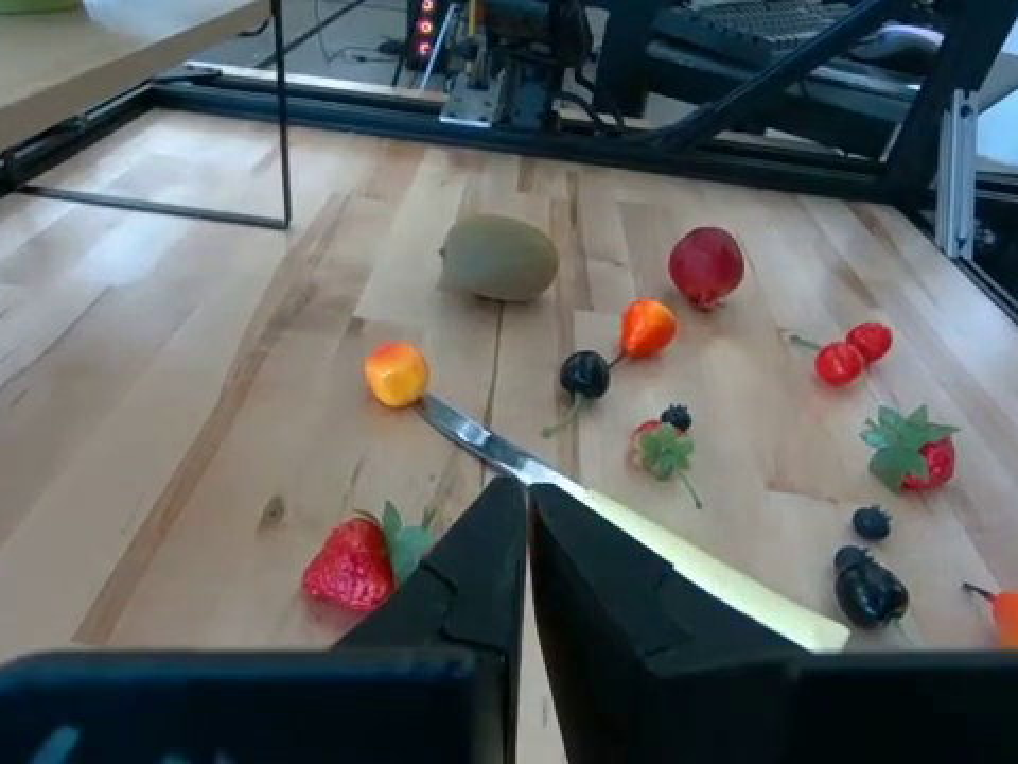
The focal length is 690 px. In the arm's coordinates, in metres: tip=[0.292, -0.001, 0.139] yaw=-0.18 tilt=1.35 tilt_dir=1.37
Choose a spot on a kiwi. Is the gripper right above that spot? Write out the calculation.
Kiwi: at (497, 253)
Going straight down, the gripper lands: below the picture
Offset right in the picture ≈ 0.016 m
Offset up in the picture ≈ 0.307 m
Picture right, in the arm's axes = (cos(yaw), sin(yaw)) = (cos(-0.18), sin(-0.18)) = (0.984, -0.179)
Picture up, in the arm's axes = (-sin(yaw), cos(yaw)) = (0.179, 0.984)
Move = offset right · picture right + offset up · picture up = 0.016 · (0.984, -0.179) + 0.307 · (0.179, 0.984) = (0.071, 0.299) m
Target = tip + move = (0.292, -0.001) + (0.071, 0.299) = (0.363, 0.298) m
Length of the move = √(0.071² + 0.299²) = 0.307 m
Lined up (within 0.02 m)? 0.307 ≥ 0.02, so no
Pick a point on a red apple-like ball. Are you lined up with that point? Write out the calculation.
Red apple-like ball: at (705, 255)
Going straight down, the gripper lands: below the picture
Offset right in the picture ≈ 0.151 m
Offset up in the picture ≈ 0.333 m
Picture right, in the arm's axes = (cos(yaw), sin(yaw)) = (cos(-0.18), sin(-0.18)) = (0.984, -0.179)
Picture up, in the arm's axes = (-sin(yaw), cos(yaw)) = (0.179, 0.984)
Move = offset right · picture right + offset up · picture up = 0.151 · (0.984, -0.179) + 0.333 · (0.179, 0.984) = (0.208, 0.301) m
Target = tip + move = (0.292, -0.001) + (0.208, 0.301) = (0.500, 0.300) m
Length of the move = √(0.208² + 0.301²) = 0.366 m
Lined up (within 0.02 m)? 0.366 ≥ 0.02, so no
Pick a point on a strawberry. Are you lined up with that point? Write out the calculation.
Strawberry: at (913, 459)
Going straight down, the gripper lands: below the picture
Offset right in the picture ≈ 0.212 m
Offset up in the picture ≈ 0.171 m
Picture right, in the arm's axes = (cos(yaw), sin(yaw)) = (cos(-0.18), sin(-0.18)) = (0.984, -0.179)
Picture up, in the arm's axes = (-sin(yaw), cos(yaw)) = (0.179, 0.984)
Move = offset right · picture right + offset up · picture up = 0.212 · (0.984, -0.179) + 0.171 · (0.179, 0.984) = (0.239, 0.130) m
Target = tip + move = (0.292, -0.001) + (0.239, 0.130) = (0.531, 0.129) m
Length of the move = √(0.239² + 0.130²) = 0.272 m
Lined up (within 0.02 m)? 0.272 ≥ 0.02, so no
